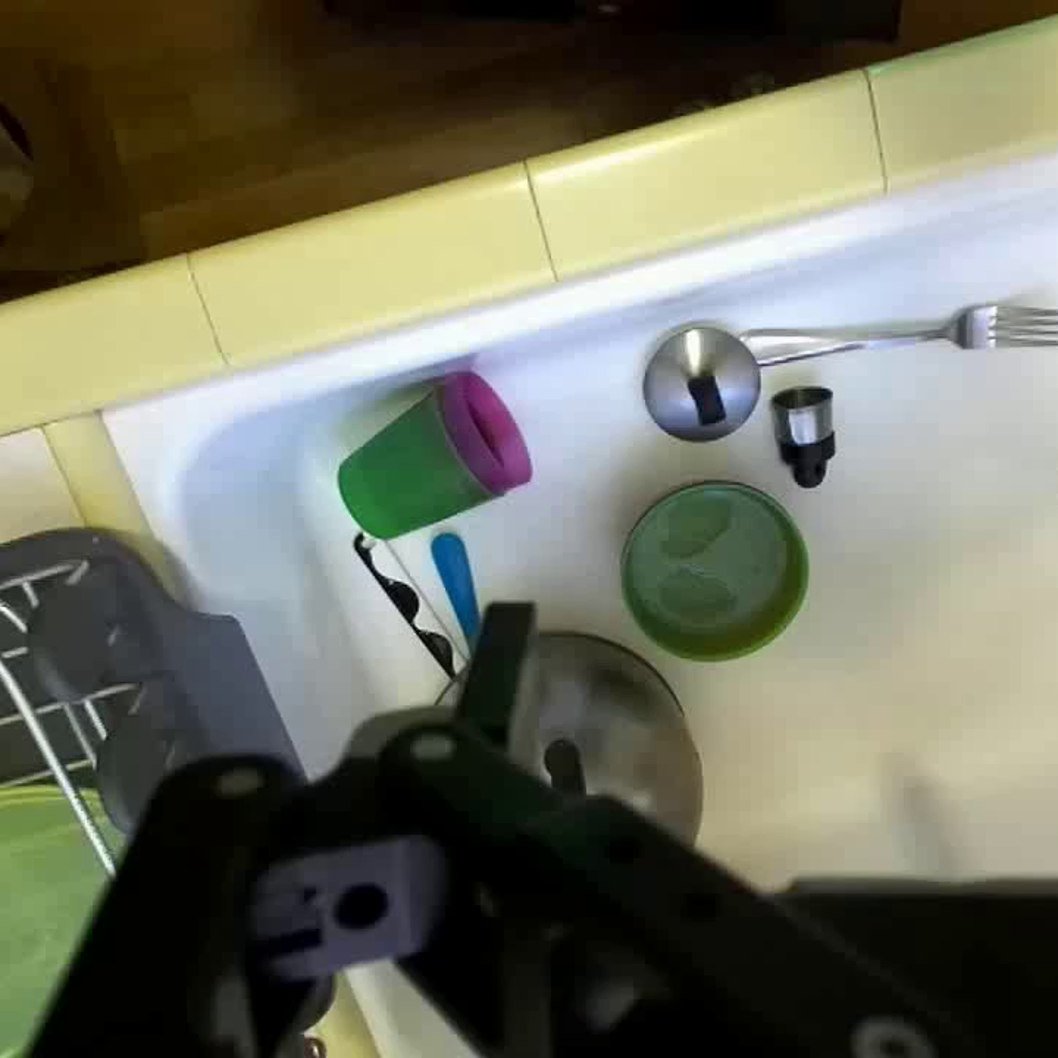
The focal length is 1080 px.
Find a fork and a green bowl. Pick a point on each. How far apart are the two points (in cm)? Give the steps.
Fork: pixel (992, 326), depth ≈ 66.6 cm
Green bowl: pixel (713, 572), depth ≈ 69.3 cm
Offset in the image plane ≈ 22.8 cm
Depth offset = 69.3 - 66.6 = 2.7 cm
Distance = √(offset in the image plane² + depth offset²) = √(22.8² + 2.7²) = 23.0 cm
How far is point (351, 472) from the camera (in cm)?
64.1
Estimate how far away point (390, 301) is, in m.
0.476
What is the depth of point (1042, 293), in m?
0.676
